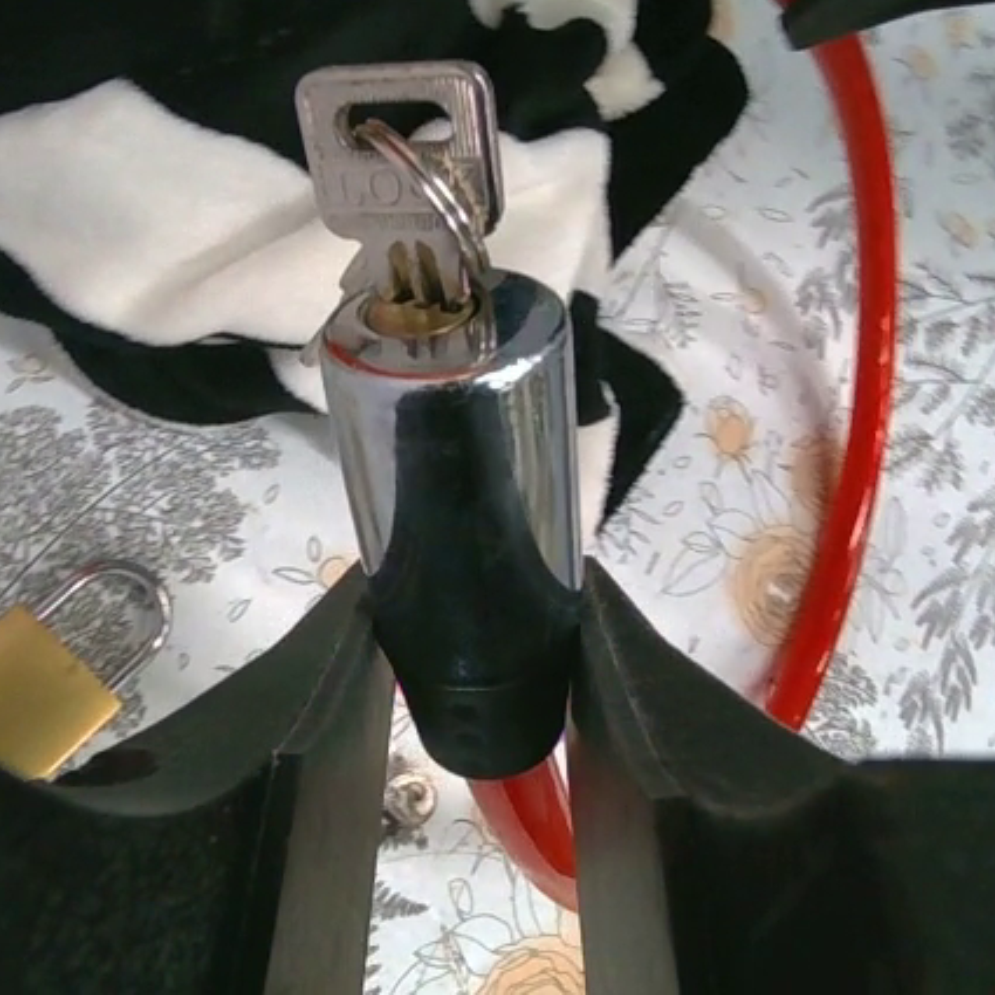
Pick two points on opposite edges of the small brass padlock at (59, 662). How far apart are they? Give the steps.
Physical span ≈ 3.6 cm
Opposite edges: (9, 609), (111, 716)
Span in the image = sqrt((111 - 9)^2 + (716 - 609)^2) = 148 px
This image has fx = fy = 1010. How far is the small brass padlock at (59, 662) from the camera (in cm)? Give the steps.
Distance from the camera = focal length * physical span / span in the image = 1010 * 3.6 / 148 = 24.6 cm
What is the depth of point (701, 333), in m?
0.335
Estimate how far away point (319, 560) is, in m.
0.282
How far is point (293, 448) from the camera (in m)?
0.286
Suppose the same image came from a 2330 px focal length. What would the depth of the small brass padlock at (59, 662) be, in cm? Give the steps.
Distance from the camera = focal length * physical span / span in the image = 2330 * 3.6 / 148 = 56.7 cm
